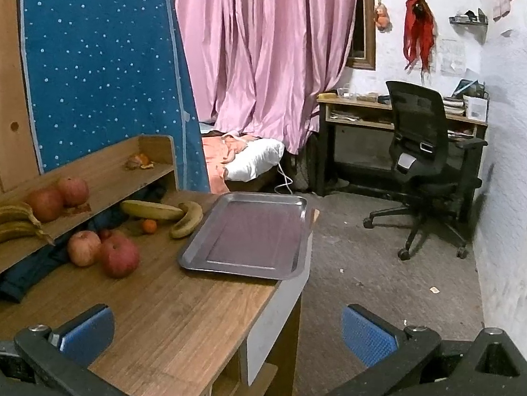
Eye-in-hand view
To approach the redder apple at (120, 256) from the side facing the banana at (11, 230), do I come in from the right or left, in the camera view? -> Left.
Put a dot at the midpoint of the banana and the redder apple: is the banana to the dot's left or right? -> Left.
